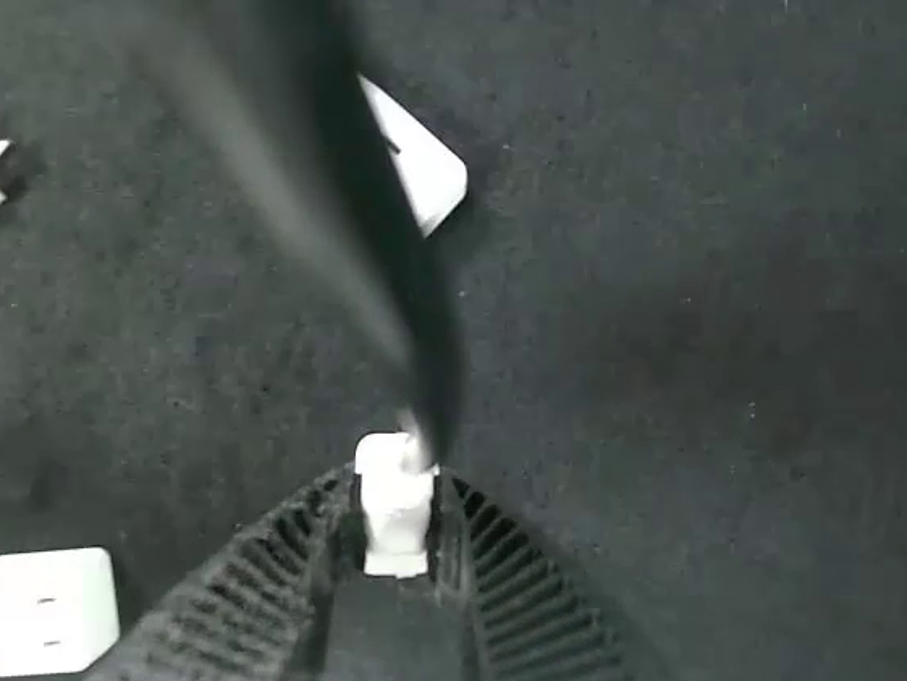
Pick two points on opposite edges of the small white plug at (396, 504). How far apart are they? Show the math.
Physical span ≈ 1.2 cm
Edges: (361, 504), (430, 504)
Span in pixels = 430 − 361 = 69 px
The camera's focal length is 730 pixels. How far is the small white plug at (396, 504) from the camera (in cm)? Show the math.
Depth = focal length × physical span / span in pixels = 730 × 1.2 / 69 = 12.7 cm
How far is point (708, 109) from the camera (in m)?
0.202
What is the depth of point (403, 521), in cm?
12.6
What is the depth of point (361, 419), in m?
0.212
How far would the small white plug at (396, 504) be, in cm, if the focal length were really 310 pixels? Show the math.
Depth = focal length × physical span / span in pixels = 310 × 1.2 / 69 = 5.4 cm
